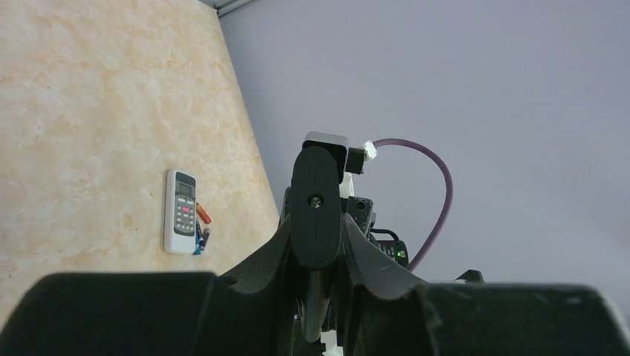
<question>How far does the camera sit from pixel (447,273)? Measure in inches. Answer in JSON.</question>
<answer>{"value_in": 31.7}</answer>
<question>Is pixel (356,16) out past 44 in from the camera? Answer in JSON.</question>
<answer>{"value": false}</answer>
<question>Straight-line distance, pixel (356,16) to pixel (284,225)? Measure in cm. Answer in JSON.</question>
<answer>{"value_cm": 76.6}</answer>
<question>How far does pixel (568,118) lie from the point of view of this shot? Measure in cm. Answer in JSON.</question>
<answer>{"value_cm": 68.2}</answer>
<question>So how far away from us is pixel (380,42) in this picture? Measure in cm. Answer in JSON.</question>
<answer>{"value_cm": 76.5}</answer>
